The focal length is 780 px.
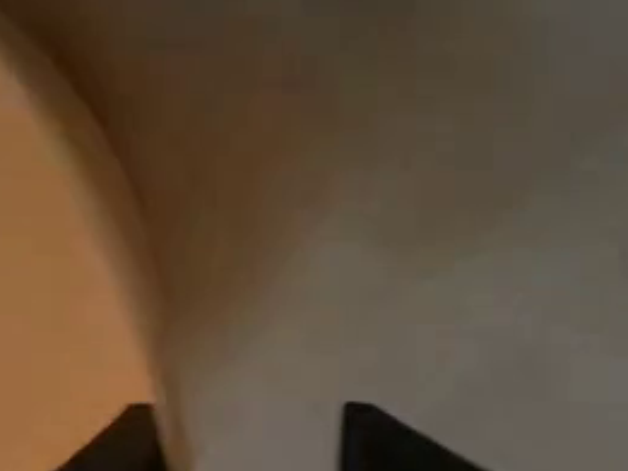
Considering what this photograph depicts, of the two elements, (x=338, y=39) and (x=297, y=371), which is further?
(x=297, y=371)

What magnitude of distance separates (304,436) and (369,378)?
18 millimetres

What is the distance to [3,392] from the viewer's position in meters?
0.150

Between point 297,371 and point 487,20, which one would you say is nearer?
point 487,20

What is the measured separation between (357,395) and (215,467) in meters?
0.034

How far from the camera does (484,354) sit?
5.60 inches

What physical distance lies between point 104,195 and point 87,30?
29mm

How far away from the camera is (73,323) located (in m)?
0.143

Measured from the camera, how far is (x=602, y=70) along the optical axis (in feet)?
0.408

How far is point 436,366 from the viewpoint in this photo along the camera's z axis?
144mm

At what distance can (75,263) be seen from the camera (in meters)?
0.139

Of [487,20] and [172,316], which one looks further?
[172,316]

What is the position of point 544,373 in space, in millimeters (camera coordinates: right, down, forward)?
(40, 25, 143)

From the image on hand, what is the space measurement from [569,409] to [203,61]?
0.089 metres

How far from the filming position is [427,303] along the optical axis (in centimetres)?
14.0

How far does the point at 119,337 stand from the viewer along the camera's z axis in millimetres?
143

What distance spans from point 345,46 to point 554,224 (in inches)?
1.74

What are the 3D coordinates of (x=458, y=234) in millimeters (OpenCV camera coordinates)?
(23, 0, 135)

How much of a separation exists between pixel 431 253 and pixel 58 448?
3.30 inches

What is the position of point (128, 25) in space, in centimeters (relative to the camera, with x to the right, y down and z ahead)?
(-3.0, -3.4, 12.6)

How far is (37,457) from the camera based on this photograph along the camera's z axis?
0.504 ft
